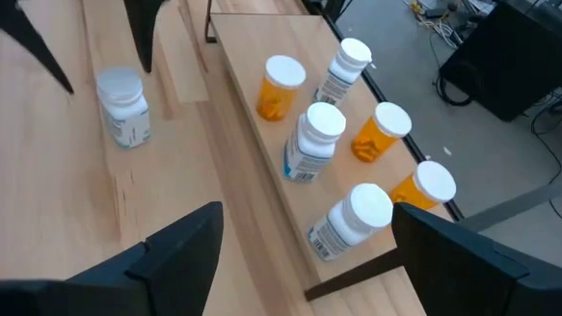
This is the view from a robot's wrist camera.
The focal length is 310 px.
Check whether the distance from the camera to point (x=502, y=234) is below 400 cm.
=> Yes.
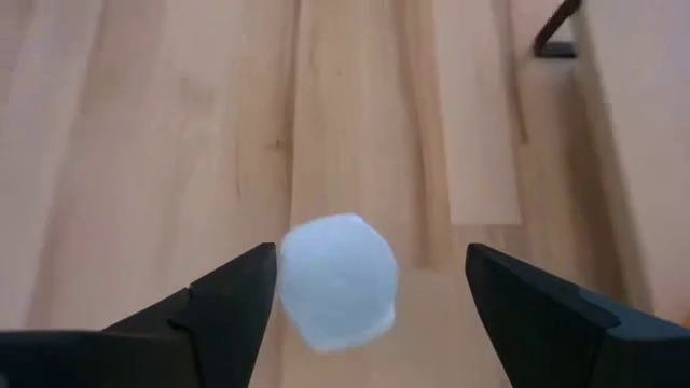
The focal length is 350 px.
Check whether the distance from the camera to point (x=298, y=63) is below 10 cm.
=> No.
